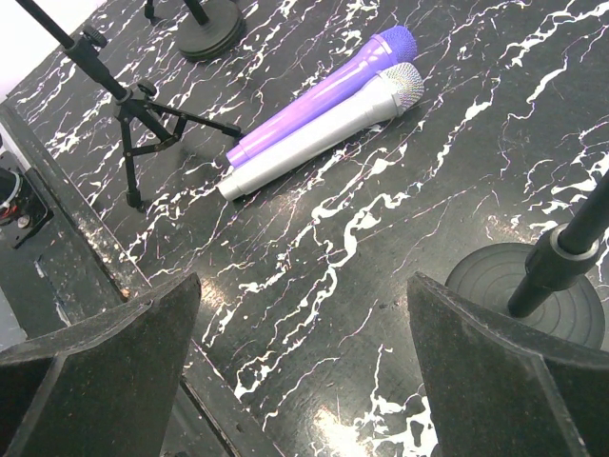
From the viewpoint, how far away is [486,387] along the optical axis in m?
0.084

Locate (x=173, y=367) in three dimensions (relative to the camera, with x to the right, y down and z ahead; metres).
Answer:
(-0.043, 0.044, 0.122)

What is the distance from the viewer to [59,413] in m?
0.066

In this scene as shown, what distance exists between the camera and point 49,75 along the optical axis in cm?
66.3

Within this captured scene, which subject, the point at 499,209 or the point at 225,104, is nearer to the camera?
the point at 499,209

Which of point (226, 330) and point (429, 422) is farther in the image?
point (226, 330)

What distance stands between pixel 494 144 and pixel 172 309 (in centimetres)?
33.7

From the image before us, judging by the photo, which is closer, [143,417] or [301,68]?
[143,417]

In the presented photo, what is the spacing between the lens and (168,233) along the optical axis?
0.432 meters

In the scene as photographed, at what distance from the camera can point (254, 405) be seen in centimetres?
32.5

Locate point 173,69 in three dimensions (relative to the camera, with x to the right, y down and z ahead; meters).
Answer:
(-0.196, -0.243, 0.554)

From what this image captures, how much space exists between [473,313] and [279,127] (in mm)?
341

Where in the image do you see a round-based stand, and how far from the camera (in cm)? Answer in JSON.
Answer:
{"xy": [495, 281], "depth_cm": 28.9}

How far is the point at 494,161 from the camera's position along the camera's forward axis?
13.50 inches

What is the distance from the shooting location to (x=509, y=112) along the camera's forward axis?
35.8cm

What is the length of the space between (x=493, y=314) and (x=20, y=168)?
69.4 centimetres

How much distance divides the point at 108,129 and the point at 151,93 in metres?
0.182

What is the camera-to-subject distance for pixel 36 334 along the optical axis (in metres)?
0.435
